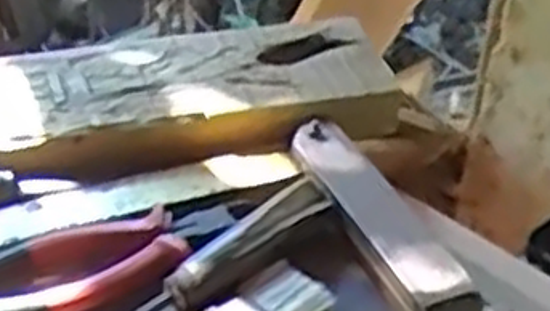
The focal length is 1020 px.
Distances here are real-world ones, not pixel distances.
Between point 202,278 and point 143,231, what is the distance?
6.0 centimetres

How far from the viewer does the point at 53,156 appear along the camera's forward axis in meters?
0.693

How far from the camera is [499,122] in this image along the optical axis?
3.025 feet

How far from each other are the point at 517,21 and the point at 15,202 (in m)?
0.440

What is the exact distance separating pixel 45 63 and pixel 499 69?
0.385m

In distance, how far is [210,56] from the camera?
0.769 meters

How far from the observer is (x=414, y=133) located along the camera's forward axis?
87.2cm

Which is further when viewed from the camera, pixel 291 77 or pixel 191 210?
pixel 291 77

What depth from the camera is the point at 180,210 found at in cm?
66.4

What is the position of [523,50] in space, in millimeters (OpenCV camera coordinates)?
(204, -87, 867)

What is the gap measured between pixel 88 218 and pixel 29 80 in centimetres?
14.0

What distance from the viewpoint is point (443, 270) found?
607 millimetres

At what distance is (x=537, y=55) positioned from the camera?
861 mm

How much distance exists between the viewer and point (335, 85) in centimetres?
73.6

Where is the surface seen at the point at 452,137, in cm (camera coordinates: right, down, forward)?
(16.0, -1.7, 94.0)

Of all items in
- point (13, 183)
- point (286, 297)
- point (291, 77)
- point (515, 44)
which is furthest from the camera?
point (515, 44)

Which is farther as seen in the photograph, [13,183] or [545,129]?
[545,129]

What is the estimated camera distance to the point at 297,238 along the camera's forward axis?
2.083 ft

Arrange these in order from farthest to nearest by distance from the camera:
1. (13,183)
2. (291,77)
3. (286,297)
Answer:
(291,77) > (13,183) > (286,297)

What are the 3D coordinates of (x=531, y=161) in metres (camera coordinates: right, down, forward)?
(0.227, 0.005, 0.931)

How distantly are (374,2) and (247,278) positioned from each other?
1.786 ft

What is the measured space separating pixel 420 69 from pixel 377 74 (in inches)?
10.07

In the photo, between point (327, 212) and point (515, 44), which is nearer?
point (327, 212)
